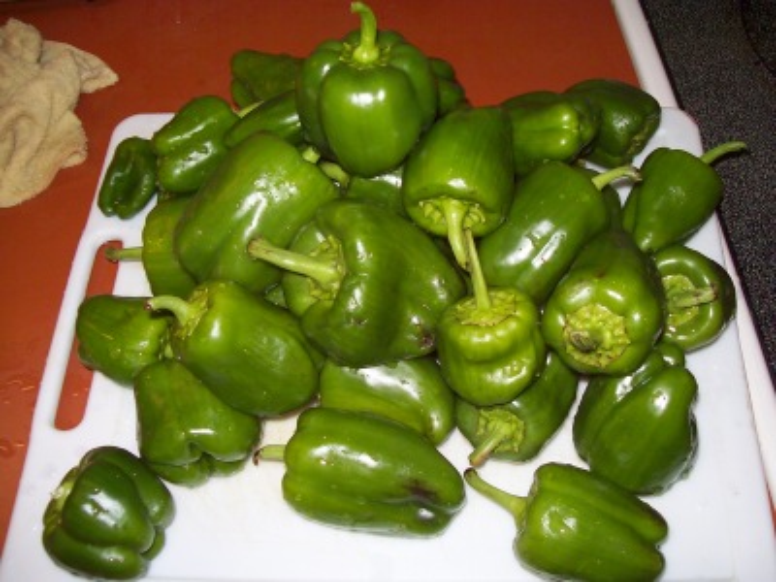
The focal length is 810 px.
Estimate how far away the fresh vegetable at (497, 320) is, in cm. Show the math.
Opposite edges: (471, 232), (471, 404)
Physical size ≈ 9.9 cm
Apparent size = 404 - 232 = 172 px
Depth = focal length * physical size / apparent size = 810 * 9.9 / 172 = 46.6 cm
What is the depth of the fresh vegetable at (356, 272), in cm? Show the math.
Opposite edges: (322, 206), (424, 355)
Physical size ≈ 10.8 cm
Apparent size = sqrt((424 - 322)^2 + (355 - 206)^2) = 181 px
Depth = focal length * physical size / apparent size = 810 * 10.8 / 181 = 48.3 cm
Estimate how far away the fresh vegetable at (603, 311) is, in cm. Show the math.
Opposite edges: (607, 230), (606, 375)
Physical size ≈ 8.9 cm
Apparent size = sqrt((607 - 606)^2 + (375 - 230)^2) = 145 px
Depth = focal length * physical size / apparent size = 810 * 8.9 / 145 = 49.7 cm
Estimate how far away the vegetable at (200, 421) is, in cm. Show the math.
Opposite edges: (134, 384), (244, 464)
Physical size ≈ 7.9 cm
Apparent size = sqrt((244 - 134)^2 + (464 - 384)^2) = 136 px
Depth = focal length * physical size / apparent size = 810 * 7.9 / 136 = 47.1 cm
